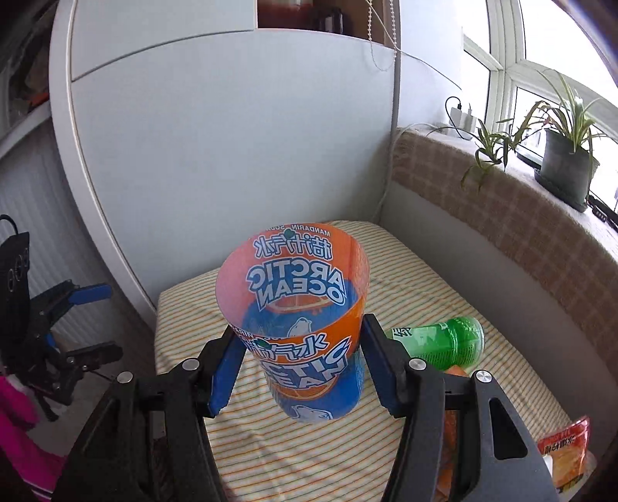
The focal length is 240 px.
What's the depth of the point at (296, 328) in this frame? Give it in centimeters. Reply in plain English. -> Depth: 7.5 centimeters.
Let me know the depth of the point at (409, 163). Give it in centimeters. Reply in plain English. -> The point at (409, 163) sits about 45.7 centimeters away.
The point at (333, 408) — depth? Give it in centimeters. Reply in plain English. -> Roughly 11.8 centimeters.
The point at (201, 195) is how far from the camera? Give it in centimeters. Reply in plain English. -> That's 38.0 centimeters.
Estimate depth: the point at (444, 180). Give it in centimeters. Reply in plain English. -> I'd estimate 39.1 centimeters.
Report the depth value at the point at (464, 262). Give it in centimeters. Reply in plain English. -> Somewhere near 39.7 centimeters.
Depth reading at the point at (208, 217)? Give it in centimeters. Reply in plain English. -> It's roughly 40.9 centimeters from the lens.
